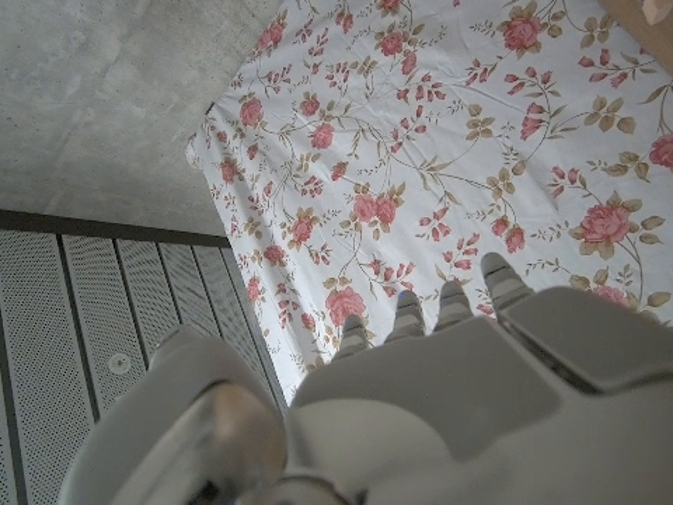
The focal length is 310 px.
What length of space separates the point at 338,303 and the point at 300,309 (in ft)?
0.38

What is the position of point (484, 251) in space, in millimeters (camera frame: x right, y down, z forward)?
(255, -1, 547)

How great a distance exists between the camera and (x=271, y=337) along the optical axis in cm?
73.7

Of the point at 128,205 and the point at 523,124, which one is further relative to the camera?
the point at 128,205

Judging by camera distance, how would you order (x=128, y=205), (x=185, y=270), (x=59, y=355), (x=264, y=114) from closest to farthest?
(x=264, y=114)
(x=59, y=355)
(x=128, y=205)
(x=185, y=270)

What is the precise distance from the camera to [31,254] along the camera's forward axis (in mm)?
1101

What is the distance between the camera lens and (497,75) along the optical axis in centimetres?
57.4

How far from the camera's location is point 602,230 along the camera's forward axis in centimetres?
47.9

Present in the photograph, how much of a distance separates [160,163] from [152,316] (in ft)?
1.94

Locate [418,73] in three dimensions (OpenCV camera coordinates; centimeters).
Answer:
(16.5, -33.2, 64.6)

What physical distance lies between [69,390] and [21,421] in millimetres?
128

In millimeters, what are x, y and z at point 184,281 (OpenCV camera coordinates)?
(-746, 130, 1502)

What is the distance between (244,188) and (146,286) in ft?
2.76

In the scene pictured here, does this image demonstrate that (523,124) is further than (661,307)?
Yes

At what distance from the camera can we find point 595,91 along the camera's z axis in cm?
50.3

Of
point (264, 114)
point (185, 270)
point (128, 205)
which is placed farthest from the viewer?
point (185, 270)

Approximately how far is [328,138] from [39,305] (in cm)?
113.8

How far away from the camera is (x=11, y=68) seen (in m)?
0.80

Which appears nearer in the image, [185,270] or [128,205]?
[128,205]

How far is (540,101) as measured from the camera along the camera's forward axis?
0.54m

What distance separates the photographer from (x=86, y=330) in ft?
3.66

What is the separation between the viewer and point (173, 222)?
1540mm

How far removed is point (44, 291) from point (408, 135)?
131.1cm
